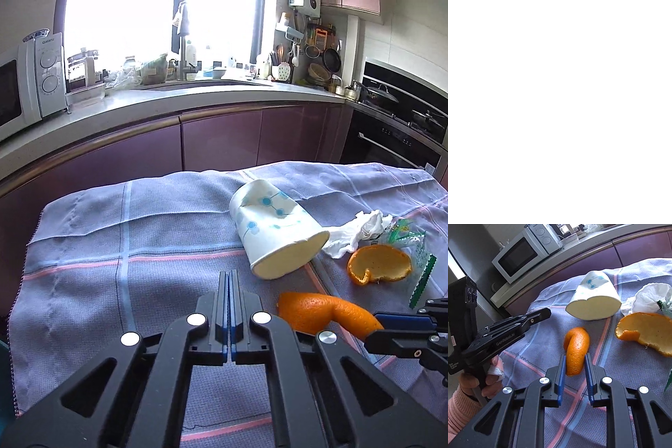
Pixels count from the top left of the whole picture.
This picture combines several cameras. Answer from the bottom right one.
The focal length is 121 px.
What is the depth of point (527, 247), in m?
0.58
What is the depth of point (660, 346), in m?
0.10
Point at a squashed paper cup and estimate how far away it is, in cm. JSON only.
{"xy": [593, 301], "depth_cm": 16.4}
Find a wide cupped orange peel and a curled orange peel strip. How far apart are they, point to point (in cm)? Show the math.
Wide cupped orange peel: at (648, 329), depth ≈ 11.4 cm
Curled orange peel strip: at (576, 347), depth ≈ 12.5 cm
Gap in the image plane ≈ 8.0 cm
Depth gap = 12.5 - 11.4 = 1.1 cm
Total distance = √(gap in the image plane² + depth gap²) = √(8.0² + 1.1²) = 8.1 cm
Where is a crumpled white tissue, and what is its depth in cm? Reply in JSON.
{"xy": [648, 300], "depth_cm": 11.5}
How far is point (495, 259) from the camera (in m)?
0.61
